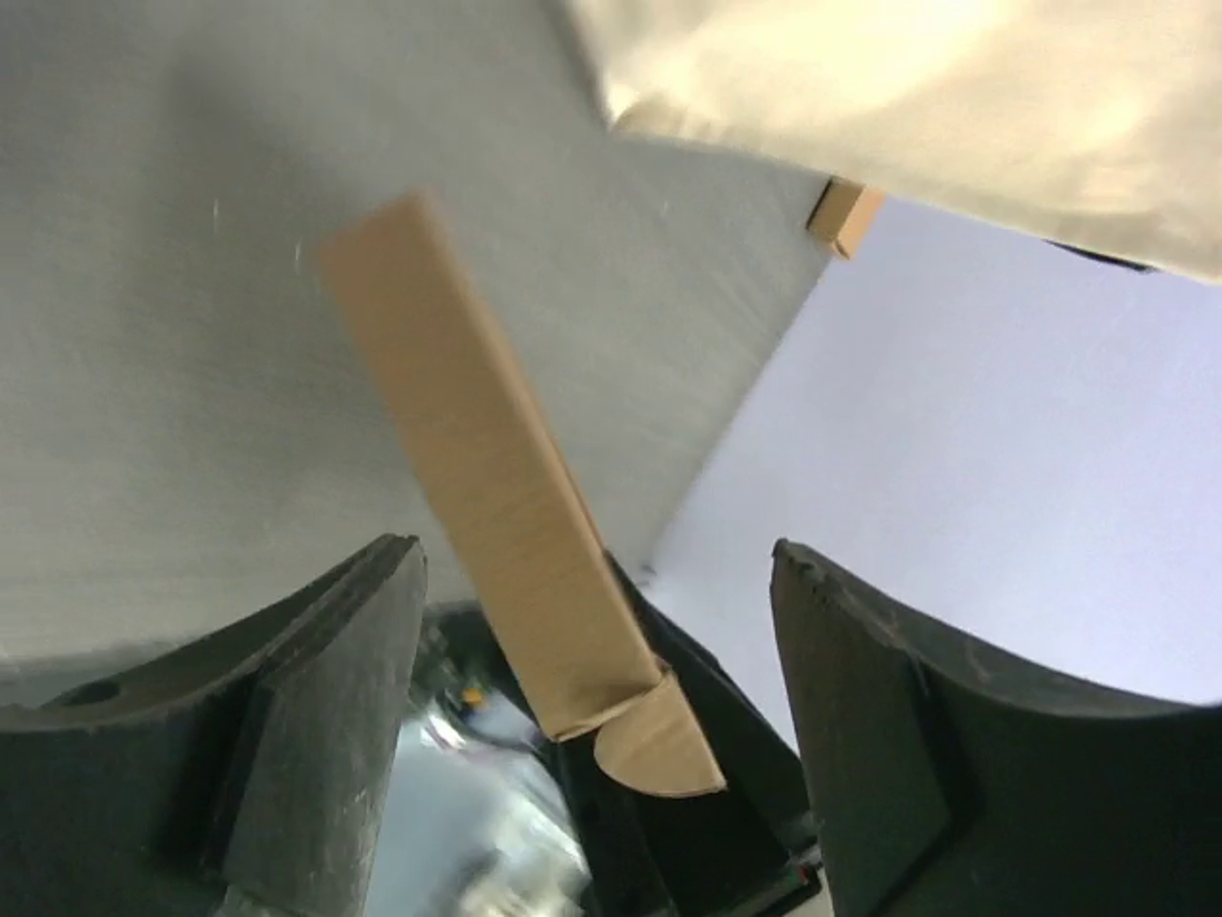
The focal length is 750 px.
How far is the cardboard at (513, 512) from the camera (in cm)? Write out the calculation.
True size: about 15.8 cm
Edge pixels: (367, 218), (653, 793)
Apparent size = sqrt((653 - 367)^2 + (793 - 218)^2) = 642 px
Distance = focal length * true size / apparent size = 750 * 15.8 / 642 = 18.5 cm
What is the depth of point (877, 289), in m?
0.791
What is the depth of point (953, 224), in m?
0.767
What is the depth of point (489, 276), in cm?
35.3
